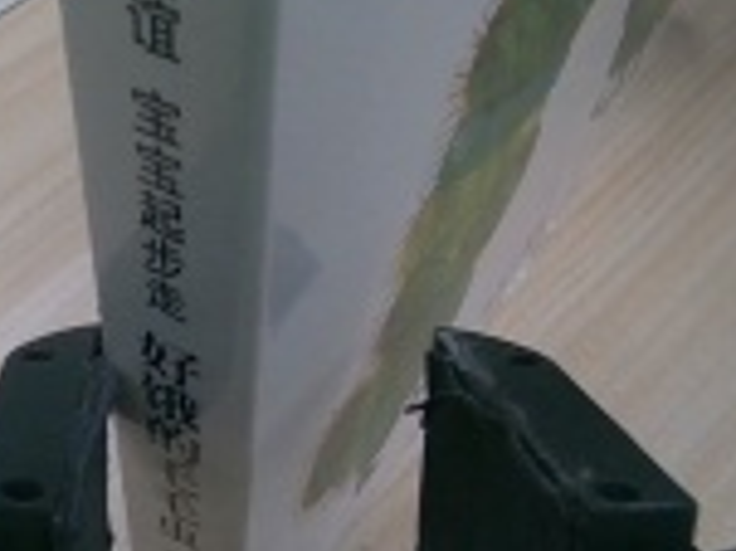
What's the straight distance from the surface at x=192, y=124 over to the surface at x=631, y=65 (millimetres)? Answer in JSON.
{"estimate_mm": 159}
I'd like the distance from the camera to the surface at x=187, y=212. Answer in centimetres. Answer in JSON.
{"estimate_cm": 7}
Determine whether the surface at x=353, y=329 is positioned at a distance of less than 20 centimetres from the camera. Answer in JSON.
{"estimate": true}
